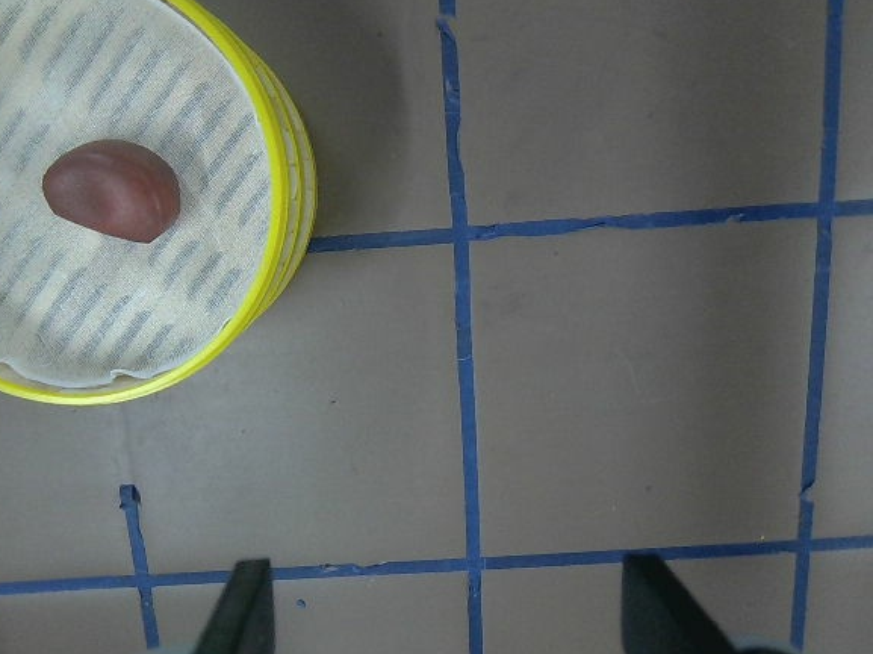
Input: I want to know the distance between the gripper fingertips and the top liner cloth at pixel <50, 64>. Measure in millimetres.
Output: 331 mm
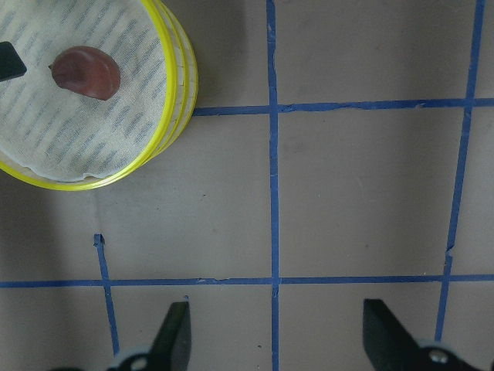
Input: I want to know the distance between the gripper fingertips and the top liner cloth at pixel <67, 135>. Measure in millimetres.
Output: 311 mm
